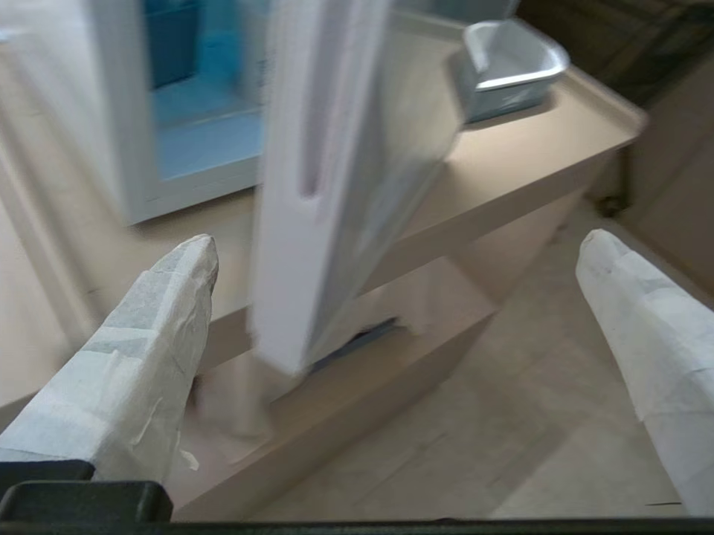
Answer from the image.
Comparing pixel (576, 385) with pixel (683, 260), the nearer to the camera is pixel (576, 385).
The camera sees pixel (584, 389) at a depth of 160 cm.
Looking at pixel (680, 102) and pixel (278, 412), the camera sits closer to pixel (278, 412).
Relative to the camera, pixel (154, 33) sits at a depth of 47 cm.
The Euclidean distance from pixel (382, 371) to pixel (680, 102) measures 163 cm.
